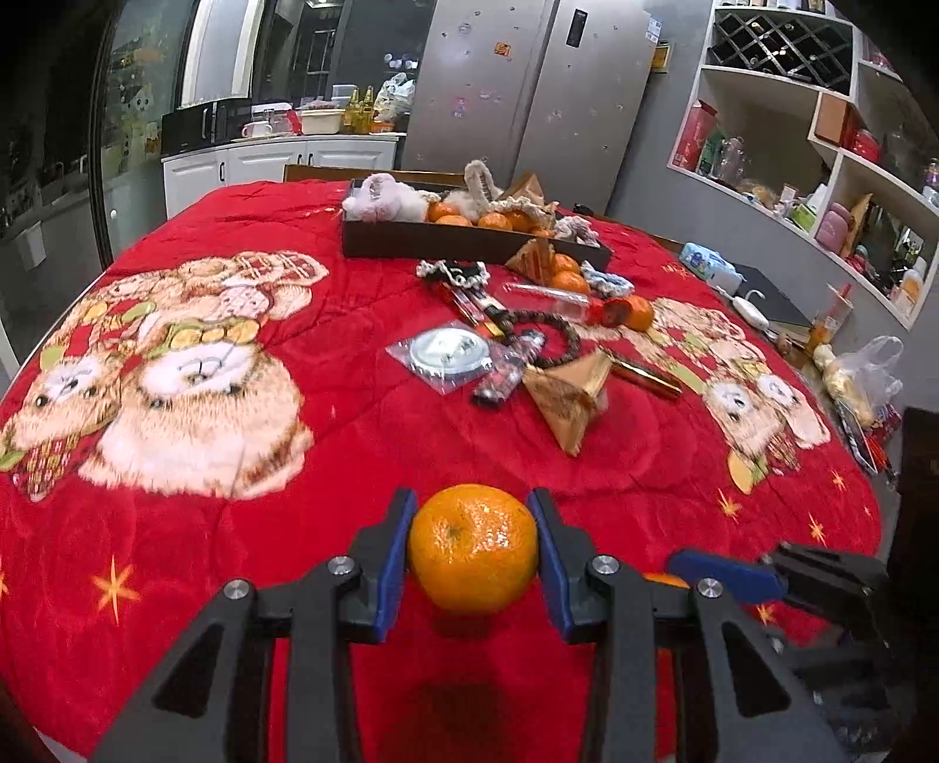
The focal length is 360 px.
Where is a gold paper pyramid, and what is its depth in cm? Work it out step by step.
Location: (565, 393)
Edge pixels: (543, 415), (606, 379)
Apparent size = √((606 - 543)² + (415 - 379)²) = 73 px
Real size ≈ 4.2 cm
Distance = focal length × real size / apparent size = 360 × 4.2 / 73 = 20.7 cm
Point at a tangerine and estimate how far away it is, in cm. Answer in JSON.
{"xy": [474, 539], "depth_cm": 9.0}
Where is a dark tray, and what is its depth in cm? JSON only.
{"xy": [363, 239], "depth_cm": 31.3}
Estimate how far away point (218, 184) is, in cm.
125.9
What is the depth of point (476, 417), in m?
0.203
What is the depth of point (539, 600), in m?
0.136
